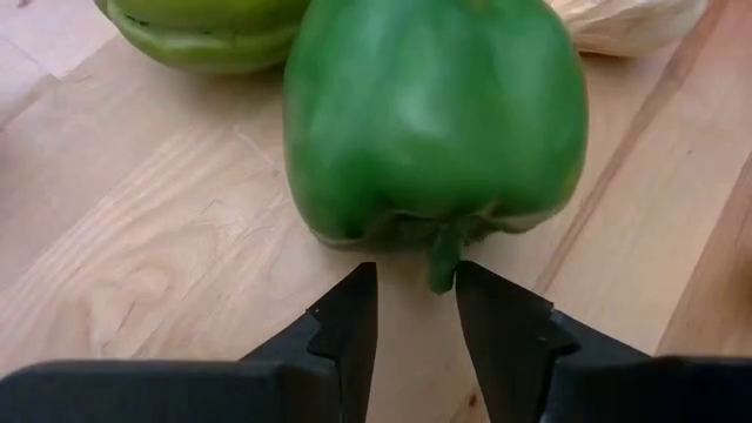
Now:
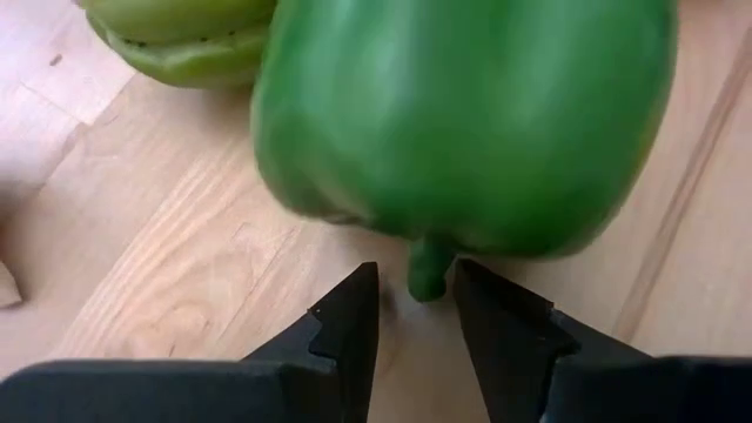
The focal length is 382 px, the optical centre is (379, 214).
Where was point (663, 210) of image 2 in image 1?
[558, 238]
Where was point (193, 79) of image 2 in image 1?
[189, 64]
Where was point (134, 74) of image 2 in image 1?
[115, 38]
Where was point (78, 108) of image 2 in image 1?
[47, 59]
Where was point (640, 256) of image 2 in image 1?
[537, 270]
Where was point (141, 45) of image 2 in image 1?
[143, 23]
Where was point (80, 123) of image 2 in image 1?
[49, 75]
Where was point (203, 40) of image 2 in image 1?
[207, 33]
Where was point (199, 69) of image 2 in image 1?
[197, 57]
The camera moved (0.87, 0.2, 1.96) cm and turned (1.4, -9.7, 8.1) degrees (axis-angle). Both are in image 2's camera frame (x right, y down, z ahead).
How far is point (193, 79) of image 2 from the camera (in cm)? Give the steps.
Same point in image 1: (189, 64)
Lens distortion: small
With the camera's turn undone = (189, 64) rotated by (-1.4, 9.7, -8.1) degrees = (248, 106)
Disparity in x = 248 - 193 = 55 px
Pixels from centre = 248 - 379 = -131 px
Depth = (focal length * move right - pixels from centre * move ahead) / disparity = (382 * 0.87 - (-131) * 1.96) / 55 = (332.34 - (-256.76)) / 55 = 589.1 / 55 = 10.7 cm
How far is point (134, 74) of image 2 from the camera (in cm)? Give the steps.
Same point in image 1: (115, 38)
Lens distortion: small
With the camera's turn undone = (115, 38) rotated by (-1.4, 9.7, -8.1) degrees = (185, 96)
Disparity in x = 185 - 134 = 51 px
Pixels from centre = 185 - 379 = -194 px
Depth = (focal length * move right - pixels from centre * move ahead) / disparity = (382 * 0.87 - (-194) * 1.96) / 51 = (332.34 - (-380.24)) / 51 = 712.58 / 51 = 14.0 cm
